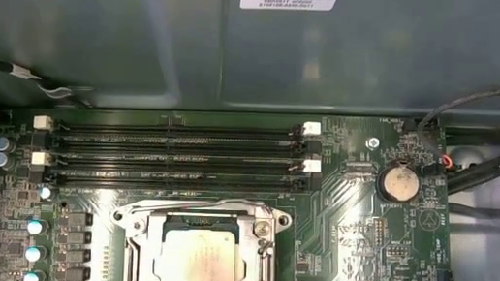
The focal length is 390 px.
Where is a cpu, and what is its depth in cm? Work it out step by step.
Location: (200, 264)
Endpoints: (154, 269), (235, 269)
Span in the image = 235 - 154 = 81 px
Physical span ≈ 4.4 cm
Distance from the camera = focal length * physical span / span in the image = 390 * 4.4 / 81 = 21.2 cm
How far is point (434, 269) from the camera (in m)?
0.217
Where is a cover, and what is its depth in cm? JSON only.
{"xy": [264, 262], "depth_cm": 21.1}
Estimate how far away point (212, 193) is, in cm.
22.0
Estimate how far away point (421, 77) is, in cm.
17.5
